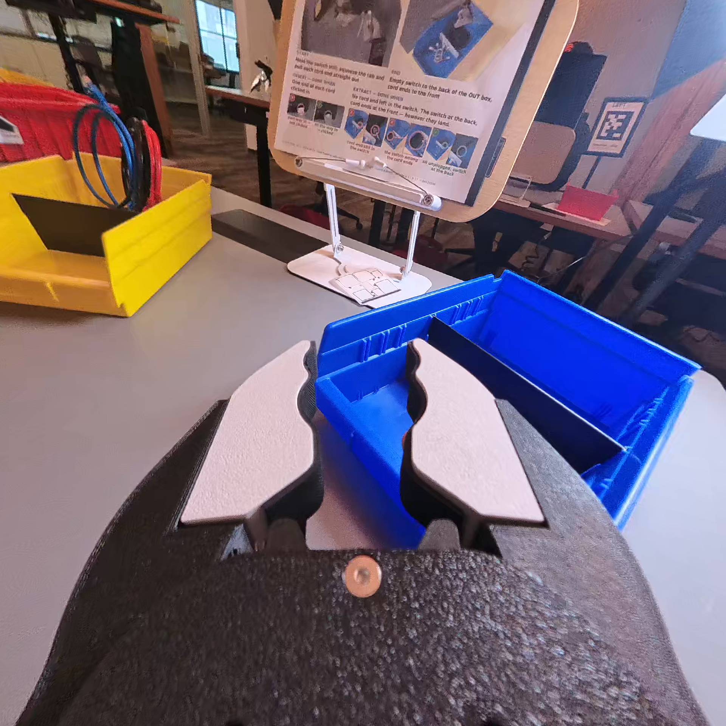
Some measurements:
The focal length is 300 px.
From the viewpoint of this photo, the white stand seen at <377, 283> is 0.514 metres away.
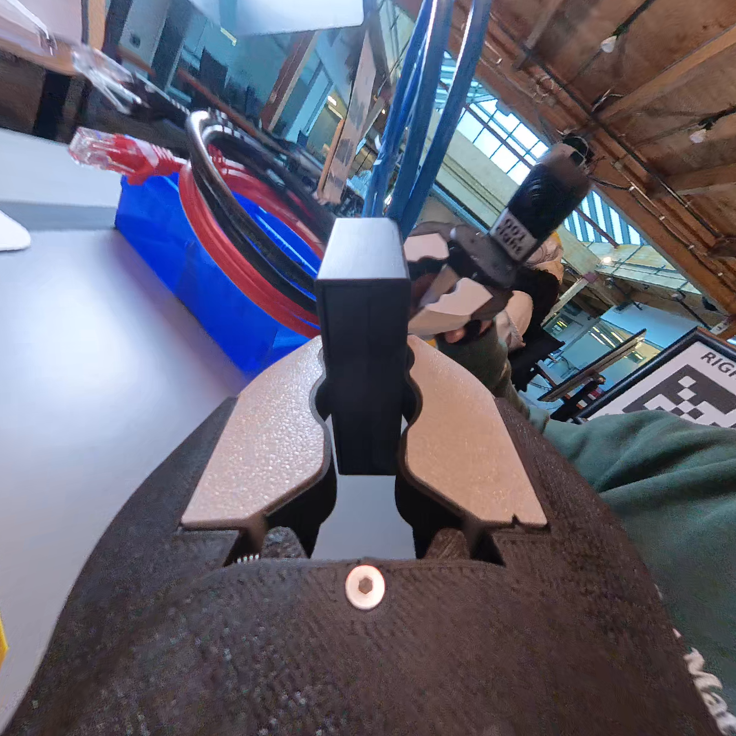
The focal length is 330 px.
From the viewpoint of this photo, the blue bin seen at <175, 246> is 0.358 metres away.
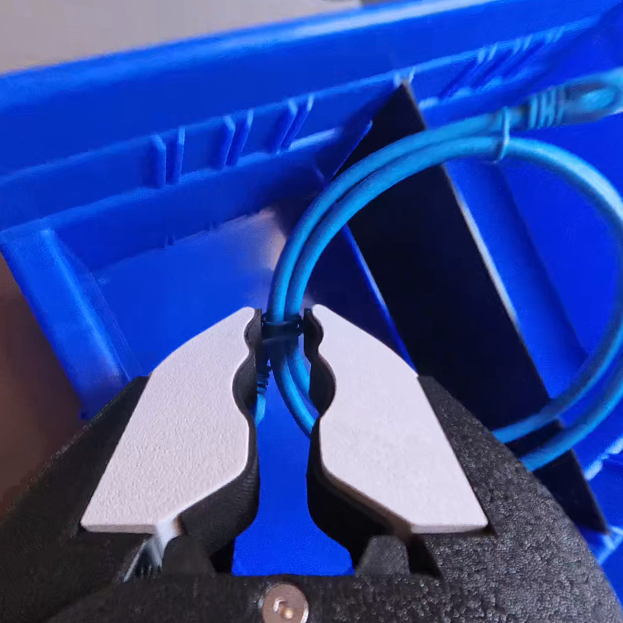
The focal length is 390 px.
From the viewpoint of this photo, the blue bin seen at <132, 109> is 0.098 metres away.
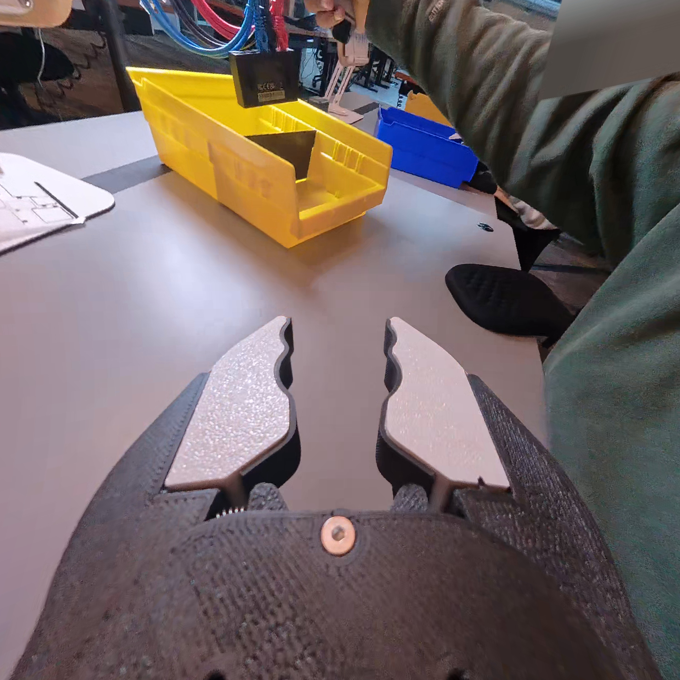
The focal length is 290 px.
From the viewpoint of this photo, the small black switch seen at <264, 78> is 0.376 metres away.
